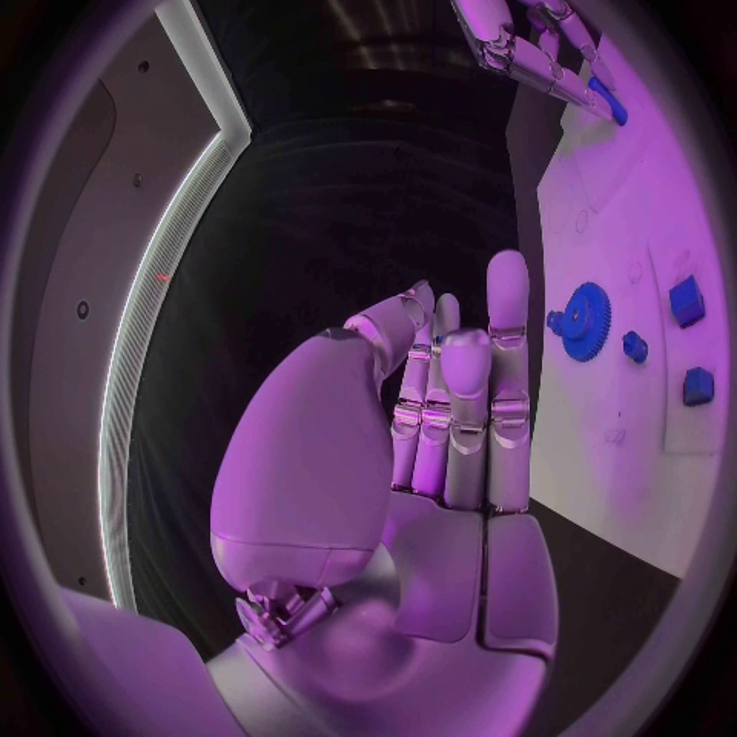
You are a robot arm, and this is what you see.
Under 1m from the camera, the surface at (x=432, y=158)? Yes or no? yes
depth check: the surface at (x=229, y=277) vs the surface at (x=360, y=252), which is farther the surface at (x=229, y=277)
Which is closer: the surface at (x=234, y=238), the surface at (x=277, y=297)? the surface at (x=277, y=297)
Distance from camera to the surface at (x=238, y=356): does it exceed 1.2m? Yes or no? no
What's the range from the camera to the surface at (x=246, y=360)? 0.678m
